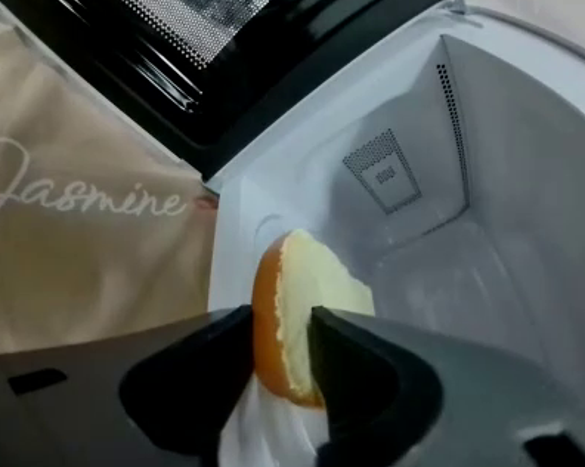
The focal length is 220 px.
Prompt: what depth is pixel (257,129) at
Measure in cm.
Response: 15.3 cm

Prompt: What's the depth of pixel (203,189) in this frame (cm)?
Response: 19.4 cm

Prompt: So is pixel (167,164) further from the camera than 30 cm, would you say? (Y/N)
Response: N

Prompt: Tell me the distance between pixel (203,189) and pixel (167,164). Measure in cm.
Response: 4.0 cm

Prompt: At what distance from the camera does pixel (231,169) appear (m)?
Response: 0.180 m

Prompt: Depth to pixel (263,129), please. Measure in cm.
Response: 15.3 cm

